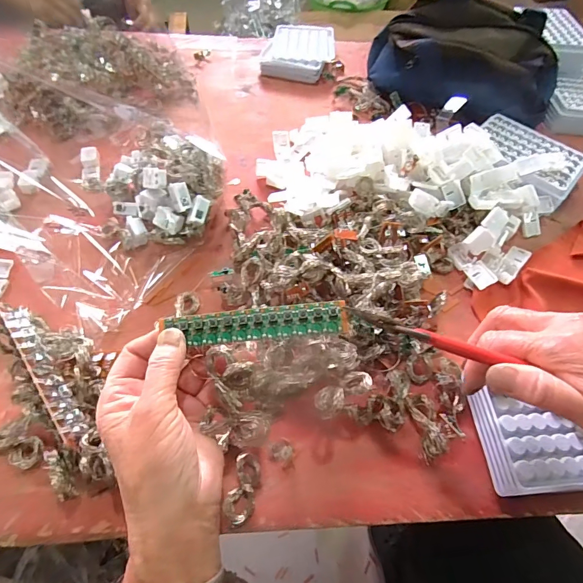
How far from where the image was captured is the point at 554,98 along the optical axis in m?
0.54

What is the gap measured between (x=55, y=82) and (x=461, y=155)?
19.23 inches

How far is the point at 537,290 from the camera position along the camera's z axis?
1.257 ft

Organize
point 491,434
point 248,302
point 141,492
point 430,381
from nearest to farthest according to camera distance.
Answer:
point 141,492 < point 491,434 < point 430,381 < point 248,302

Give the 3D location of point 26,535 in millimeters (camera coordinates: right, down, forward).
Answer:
(-178, 164, 263)

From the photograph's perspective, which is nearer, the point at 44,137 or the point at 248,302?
the point at 248,302

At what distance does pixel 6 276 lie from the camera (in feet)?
1.24

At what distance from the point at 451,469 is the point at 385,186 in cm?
27.6

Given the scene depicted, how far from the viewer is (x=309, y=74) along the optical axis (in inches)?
22.80

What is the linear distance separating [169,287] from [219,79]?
38.0cm

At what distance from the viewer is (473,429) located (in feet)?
1.02

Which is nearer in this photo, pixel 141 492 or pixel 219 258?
pixel 141 492

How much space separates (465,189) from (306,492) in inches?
13.47

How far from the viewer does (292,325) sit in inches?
10.19

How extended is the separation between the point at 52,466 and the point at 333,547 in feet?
2.02

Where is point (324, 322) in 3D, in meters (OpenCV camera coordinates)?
(0.022, 0.021, 0.258)

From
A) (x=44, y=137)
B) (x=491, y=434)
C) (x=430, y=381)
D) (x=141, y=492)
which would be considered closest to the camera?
(x=141, y=492)

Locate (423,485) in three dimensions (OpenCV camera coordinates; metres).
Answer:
(0.099, 0.145, 0.292)

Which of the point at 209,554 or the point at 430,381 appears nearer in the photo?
the point at 209,554

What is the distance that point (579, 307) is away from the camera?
38.9cm

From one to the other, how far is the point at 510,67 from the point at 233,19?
109.7 cm

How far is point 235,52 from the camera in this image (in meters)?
0.65

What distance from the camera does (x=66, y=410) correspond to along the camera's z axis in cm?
26.5
